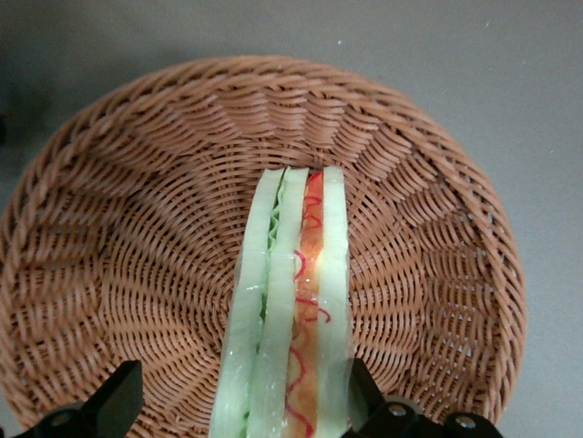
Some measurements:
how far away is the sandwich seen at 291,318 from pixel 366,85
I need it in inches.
4.4

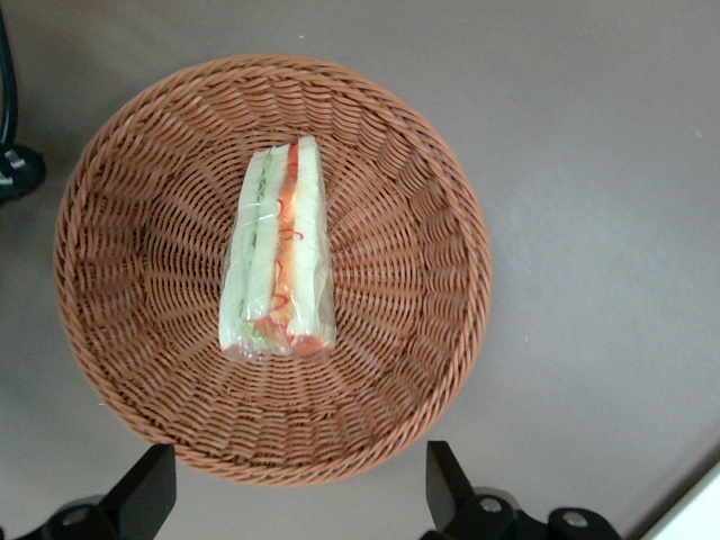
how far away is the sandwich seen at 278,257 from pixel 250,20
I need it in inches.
7.5

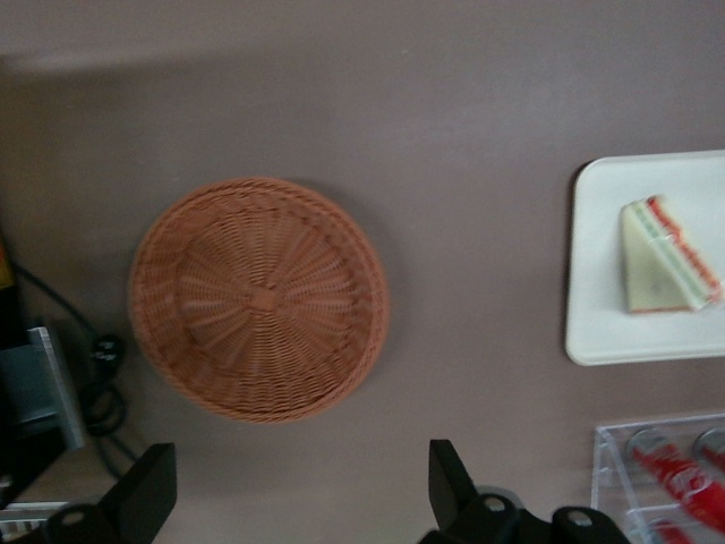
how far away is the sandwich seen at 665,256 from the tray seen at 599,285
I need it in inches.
3.1

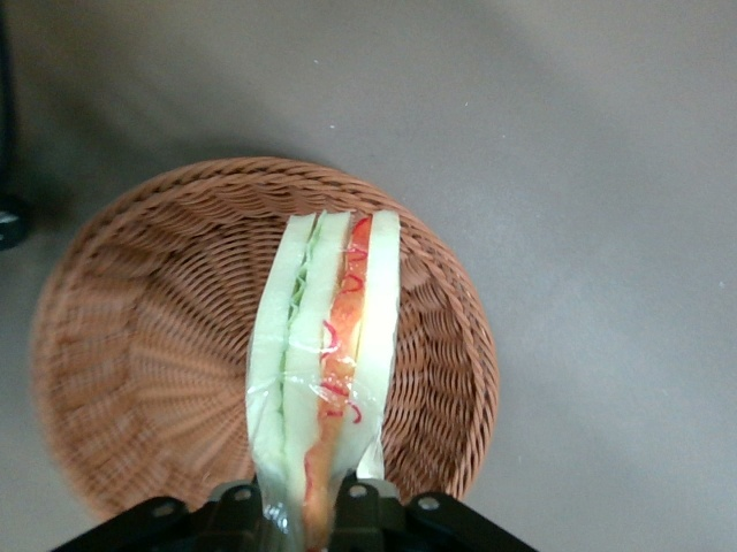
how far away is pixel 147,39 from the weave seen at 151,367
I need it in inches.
8.7

